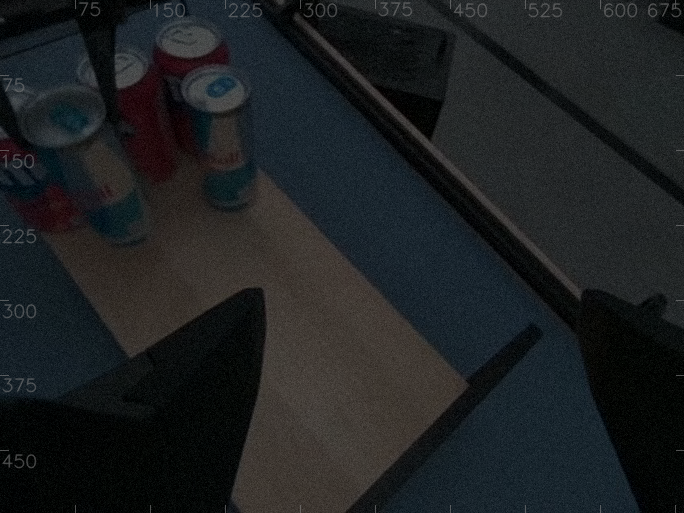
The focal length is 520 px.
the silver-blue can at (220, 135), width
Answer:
~47 mm.
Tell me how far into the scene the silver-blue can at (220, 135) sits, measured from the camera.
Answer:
~413 mm.
